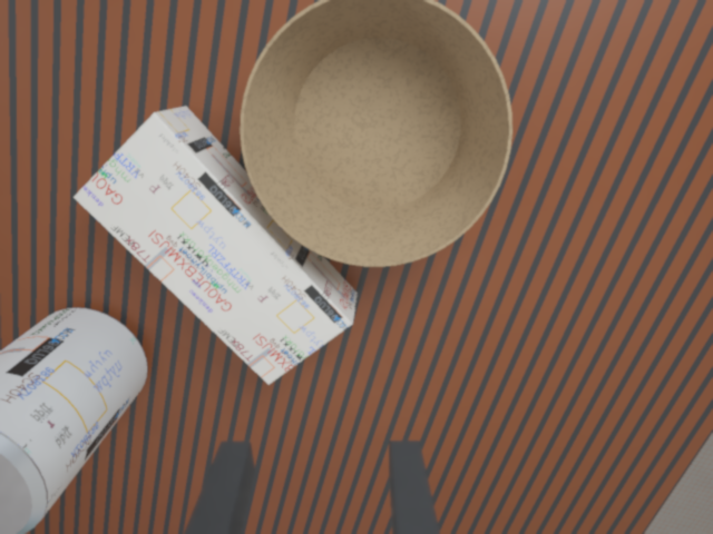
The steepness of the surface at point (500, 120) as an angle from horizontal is 76°.
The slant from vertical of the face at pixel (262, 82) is 15°.
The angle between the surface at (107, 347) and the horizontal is 90°.
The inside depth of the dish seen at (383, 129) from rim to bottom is 0.045 m.
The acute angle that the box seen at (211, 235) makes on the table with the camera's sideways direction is 50°.
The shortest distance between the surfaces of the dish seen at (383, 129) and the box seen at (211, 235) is 0.014 m.
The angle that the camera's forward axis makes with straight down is 22°.
